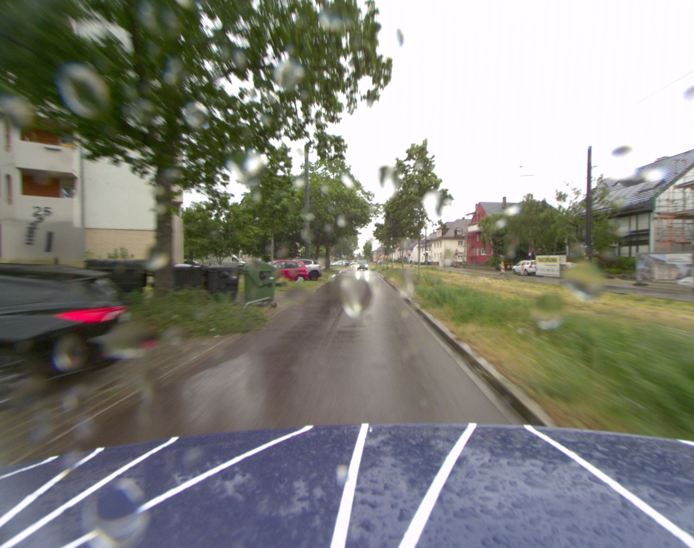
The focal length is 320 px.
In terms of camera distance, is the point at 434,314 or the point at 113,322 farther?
the point at 434,314

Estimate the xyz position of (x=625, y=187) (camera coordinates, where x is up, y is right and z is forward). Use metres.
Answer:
(8.93, 28.80, 30.83)

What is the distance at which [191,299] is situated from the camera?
7.92 metres

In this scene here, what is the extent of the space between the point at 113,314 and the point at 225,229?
78.8 feet

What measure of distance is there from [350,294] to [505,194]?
5276 centimetres

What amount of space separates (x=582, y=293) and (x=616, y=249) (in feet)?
71.4

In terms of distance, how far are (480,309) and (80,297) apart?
7.51 meters

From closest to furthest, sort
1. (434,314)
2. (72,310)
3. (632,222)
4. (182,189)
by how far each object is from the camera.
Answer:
(72,310), (434,314), (182,189), (632,222)

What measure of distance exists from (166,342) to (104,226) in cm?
1733

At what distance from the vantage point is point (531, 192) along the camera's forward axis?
3346 cm

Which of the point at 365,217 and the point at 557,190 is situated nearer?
the point at 365,217

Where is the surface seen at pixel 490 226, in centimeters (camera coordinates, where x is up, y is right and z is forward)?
(737, 2223, 4745)

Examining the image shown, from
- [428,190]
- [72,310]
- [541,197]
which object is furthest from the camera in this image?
[541,197]

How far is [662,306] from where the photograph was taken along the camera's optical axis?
10.1 m

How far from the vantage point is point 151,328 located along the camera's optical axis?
6100 mm

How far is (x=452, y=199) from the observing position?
49.5 ft

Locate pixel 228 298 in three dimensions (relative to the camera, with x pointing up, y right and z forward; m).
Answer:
(-0.70, -3.31, 9.23)

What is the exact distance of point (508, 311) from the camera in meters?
7.52

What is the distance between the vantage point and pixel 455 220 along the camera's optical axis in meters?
77.2

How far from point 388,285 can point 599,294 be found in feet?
32.7

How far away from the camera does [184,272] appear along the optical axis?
316 inches

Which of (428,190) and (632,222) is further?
(632,222)

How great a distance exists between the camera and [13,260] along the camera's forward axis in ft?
54.0
